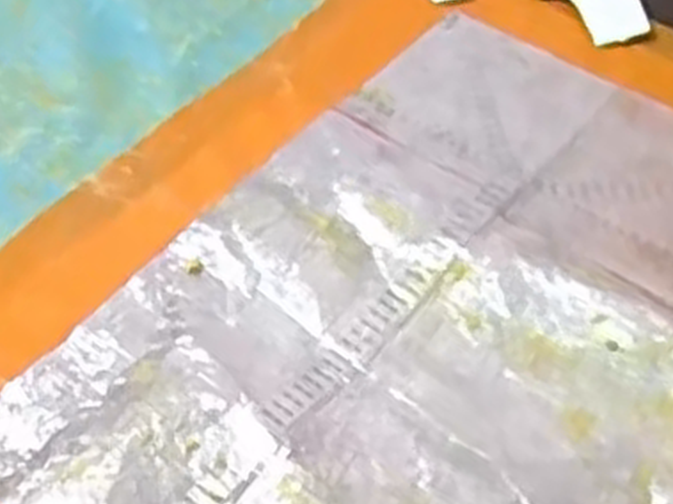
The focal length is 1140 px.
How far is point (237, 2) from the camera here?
1.399 feet

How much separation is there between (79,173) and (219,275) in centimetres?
6.4

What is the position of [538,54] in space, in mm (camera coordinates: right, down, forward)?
(71, -70, 405)

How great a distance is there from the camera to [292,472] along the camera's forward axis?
11.81 inches

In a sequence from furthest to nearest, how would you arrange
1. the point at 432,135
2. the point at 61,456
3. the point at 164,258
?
the point at 432,135, the point at 164,258, the point at 61,456

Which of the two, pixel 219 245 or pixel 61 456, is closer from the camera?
pixel 61 456

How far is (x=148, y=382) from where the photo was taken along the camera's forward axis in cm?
31.5

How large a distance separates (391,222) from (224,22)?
0.383ft

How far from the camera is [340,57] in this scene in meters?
0.404

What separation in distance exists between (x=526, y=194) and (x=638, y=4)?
109mm

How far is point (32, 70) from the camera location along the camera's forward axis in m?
0.400

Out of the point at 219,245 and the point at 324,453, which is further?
the point at 219,245

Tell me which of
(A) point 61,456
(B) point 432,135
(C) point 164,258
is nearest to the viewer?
(A) point 61,456

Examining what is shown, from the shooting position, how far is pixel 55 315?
32.9 centimetres

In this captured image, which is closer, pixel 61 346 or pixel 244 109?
pixel 61 346

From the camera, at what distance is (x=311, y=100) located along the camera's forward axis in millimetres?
387

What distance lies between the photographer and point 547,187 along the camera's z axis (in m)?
0.362

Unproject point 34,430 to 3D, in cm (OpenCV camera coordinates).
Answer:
(-8.1, 4.8, 30.7)

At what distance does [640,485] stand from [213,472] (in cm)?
11.0

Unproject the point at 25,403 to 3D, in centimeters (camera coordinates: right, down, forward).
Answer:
(-8.5, 4.2, 31.1)

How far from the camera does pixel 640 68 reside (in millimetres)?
404

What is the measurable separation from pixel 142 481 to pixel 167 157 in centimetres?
11.8

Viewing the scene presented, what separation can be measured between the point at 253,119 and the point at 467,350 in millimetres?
111
